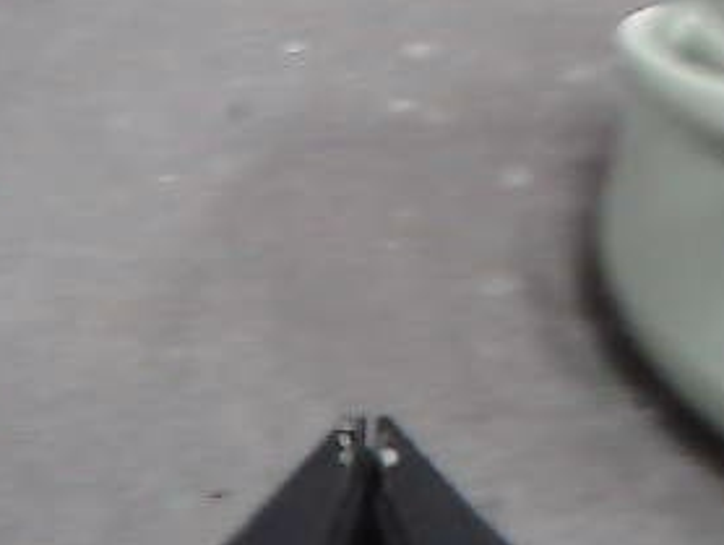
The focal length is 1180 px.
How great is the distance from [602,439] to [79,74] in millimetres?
322

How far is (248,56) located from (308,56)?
0.099 ft

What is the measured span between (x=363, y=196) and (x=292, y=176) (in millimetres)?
32

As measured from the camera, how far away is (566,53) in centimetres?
61.8

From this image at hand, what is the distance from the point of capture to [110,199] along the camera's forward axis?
44.9cm

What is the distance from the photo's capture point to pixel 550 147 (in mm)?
517

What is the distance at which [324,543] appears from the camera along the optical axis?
0.101 m

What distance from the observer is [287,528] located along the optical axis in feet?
0.339

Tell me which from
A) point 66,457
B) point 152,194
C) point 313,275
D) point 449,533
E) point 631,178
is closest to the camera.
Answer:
point 449,533

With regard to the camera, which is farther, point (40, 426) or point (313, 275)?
point (313, 275)

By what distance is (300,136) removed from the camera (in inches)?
20.06

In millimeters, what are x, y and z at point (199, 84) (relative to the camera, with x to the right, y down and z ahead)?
(-76, -88, 549)

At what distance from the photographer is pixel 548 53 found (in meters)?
0.616

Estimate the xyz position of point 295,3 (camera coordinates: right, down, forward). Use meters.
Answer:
(-0.037, -0.151, 0.657)

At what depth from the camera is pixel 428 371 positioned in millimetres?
369

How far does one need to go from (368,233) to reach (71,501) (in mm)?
169

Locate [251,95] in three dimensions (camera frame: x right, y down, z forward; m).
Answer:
(-0.051, -0.082, 0.545)

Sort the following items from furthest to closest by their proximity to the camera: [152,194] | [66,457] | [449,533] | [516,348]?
[152,194] > [516,348] > [66,457] > [449,533]

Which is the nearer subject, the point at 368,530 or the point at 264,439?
the point at 368,530

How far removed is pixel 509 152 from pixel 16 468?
26.7 cm

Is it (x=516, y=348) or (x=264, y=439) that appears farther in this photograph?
(x=516, y=348)

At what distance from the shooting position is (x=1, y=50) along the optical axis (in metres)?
0.566

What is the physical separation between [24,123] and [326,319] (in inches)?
7.40
